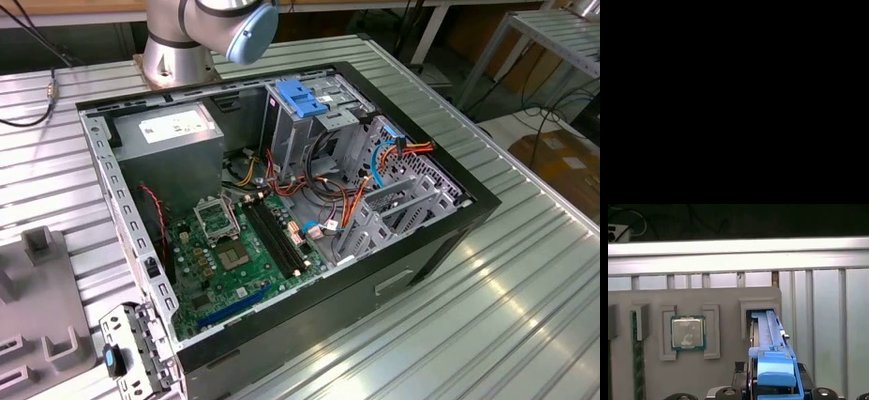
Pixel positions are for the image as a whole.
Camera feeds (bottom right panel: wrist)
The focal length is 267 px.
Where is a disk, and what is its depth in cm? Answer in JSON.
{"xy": [768, 330], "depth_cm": 19.4}
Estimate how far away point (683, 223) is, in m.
1.117
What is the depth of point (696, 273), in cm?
30.5
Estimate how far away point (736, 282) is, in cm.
30.7
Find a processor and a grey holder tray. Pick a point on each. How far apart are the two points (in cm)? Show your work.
Processor: pixel (688, 332), depth ≈ 28.4 cm
Grey holder tray: pixel (718, 371), depth ≈ 29.7 cm
Gap across the image ≈ 5.6 cm
Depth gap = 29.7 − 28.4 = 1.3 cm
Total distance = √(gap across the image² + depth gap²) = √(5.6² + 1.3²) = 5.7 cm
